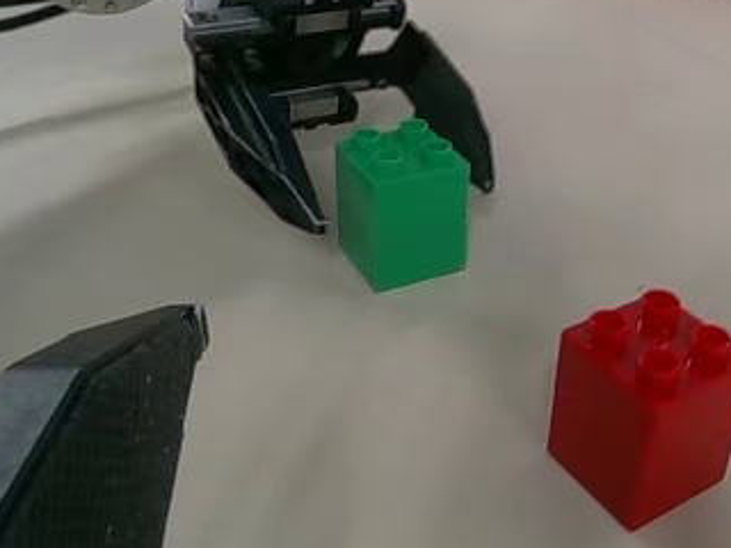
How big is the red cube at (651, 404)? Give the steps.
Physical size: about 5.2 cm
Endpoints: (573, 326), (724, 477)
Size in pixels = sqrt((724 - 573)^2 + (477 - 326)^2) = 214 px
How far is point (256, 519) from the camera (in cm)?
20.4
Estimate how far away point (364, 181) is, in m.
0.264
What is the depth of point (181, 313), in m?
0.098
